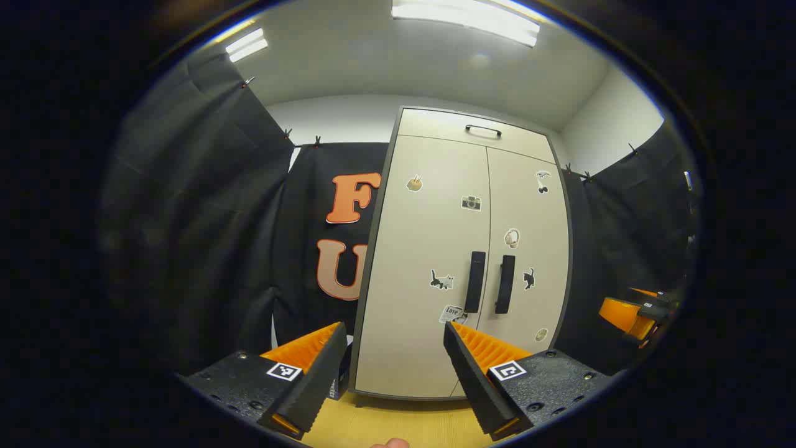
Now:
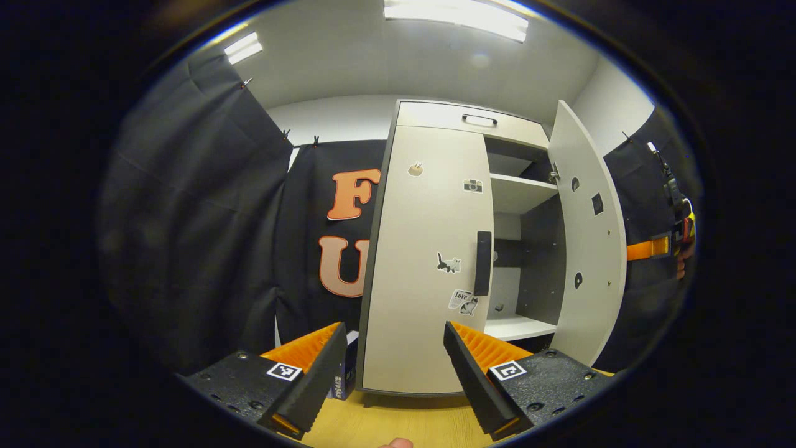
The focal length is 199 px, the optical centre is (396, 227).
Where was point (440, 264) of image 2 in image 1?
[433, 280]
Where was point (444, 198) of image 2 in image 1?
[442, 215]
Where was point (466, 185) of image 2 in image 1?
[465, 202]
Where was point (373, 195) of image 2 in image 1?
[372, 199]
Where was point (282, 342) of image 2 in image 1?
[280, 343]
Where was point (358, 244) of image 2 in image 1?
[356, 248]
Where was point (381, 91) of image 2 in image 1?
[383, 91]
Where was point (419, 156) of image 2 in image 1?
[419, 169]
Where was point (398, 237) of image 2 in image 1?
[394, 252]
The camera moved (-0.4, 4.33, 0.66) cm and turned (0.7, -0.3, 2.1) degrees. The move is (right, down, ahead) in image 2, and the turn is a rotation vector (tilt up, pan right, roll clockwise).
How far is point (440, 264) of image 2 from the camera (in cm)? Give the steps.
Match in image 1: (433, 280)
Lens distortion: too large to triangulate
Estimated depth ≈ 39.8 cm
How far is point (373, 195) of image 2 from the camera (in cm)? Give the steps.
Match in image 1: (372, 199)
Lens distortion: small
Without the rotation = (372, 199) rotated by (-0.7, 0.3, -2.1) degrees = (372, 202)
Parallax in y = 202 − 195 = 7 px, too small to triangulate
Estimated depth ≈ 104.3 cm
